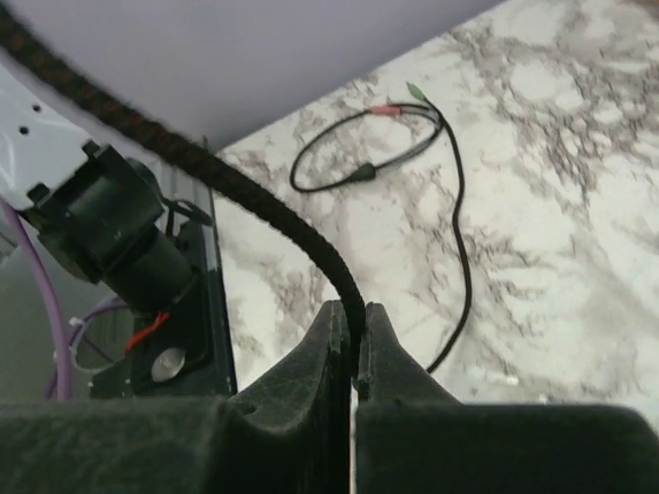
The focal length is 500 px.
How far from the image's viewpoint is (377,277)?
381mm

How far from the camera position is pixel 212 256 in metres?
0.491

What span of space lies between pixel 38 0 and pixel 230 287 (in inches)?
15.44

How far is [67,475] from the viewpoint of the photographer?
0.033 m

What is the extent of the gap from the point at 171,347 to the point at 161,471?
1.335 ft

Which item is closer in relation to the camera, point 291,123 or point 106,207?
point 106,207

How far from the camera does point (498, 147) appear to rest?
1.392ft

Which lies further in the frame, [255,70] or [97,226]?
[255,70]

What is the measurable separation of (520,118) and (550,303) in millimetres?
210

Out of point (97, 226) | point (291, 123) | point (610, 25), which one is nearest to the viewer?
point (97, 226)

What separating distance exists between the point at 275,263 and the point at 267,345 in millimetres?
87

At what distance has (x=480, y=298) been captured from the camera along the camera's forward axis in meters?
0.327

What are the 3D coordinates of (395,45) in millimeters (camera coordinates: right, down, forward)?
(90, -274, 672)

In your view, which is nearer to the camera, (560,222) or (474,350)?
(474,350)

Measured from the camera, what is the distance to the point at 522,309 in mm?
307

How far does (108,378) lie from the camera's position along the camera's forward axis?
430 millimetres

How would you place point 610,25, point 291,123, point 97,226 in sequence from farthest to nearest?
point 291,123
point 610,25
point 97,226

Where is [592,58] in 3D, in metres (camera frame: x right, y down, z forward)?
(0.254, -0.183, 0.457)

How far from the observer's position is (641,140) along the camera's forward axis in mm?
360

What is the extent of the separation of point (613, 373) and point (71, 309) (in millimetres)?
495

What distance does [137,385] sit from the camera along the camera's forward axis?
1.325 ft

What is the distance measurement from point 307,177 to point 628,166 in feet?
0.975

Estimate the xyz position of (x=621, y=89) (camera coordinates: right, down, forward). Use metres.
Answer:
(0.253, -0.138, 0.409)
